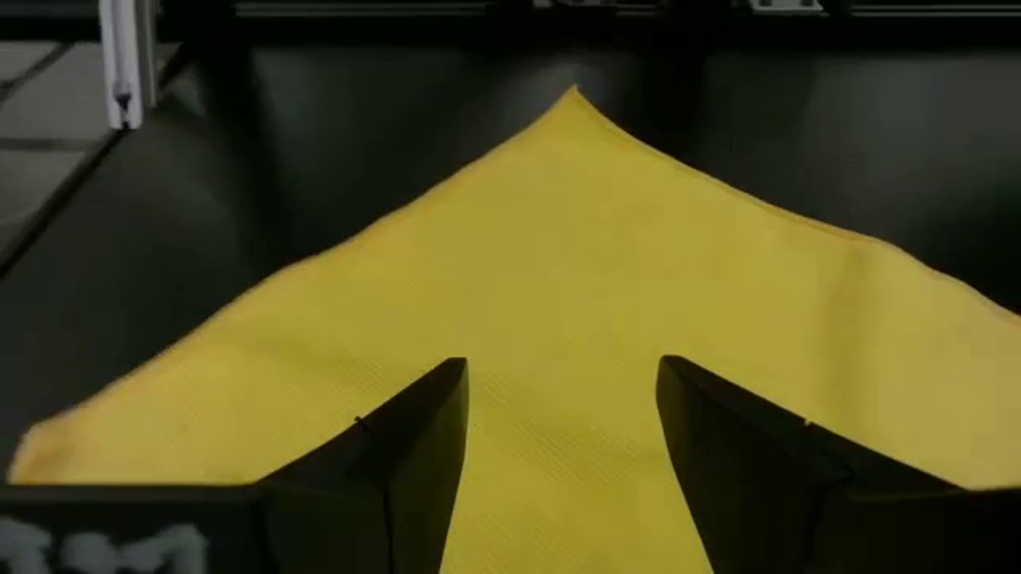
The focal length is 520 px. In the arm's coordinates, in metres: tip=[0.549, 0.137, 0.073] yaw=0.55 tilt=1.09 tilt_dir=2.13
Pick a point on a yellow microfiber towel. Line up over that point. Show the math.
Yellow microfiber towel: at (579, 262)
Spot straight below the gripper: (551, 502)
Error right in the image: about 0.016 m
Error up in the image: about 0.103 m
Image right, in the arm's axes = (cos(yaw), sin(yaw)) = (cos(0.55), sin(0.55)) = (0.853, 0.523)
Image up, in the arm's axes = (-sin(yaw), cos(yaw)) = (-0.523, 0.853)
Move = error right * image right + error up * image up = 0.016 * (0.853, 0.523) + 0.103 * (-0.523, 0.853) = (-0.040, 0.096) m
Target = tip + move = (0.549, 0.137) + (-0.040, 0.096) = (0.509, 0.233) m
Length of the move = sqrt((-0.040)^2 + 0.096^2) = 0.104 m
Lined up before the move (within 0.02 m)? 0.104 >= 0.02, so no
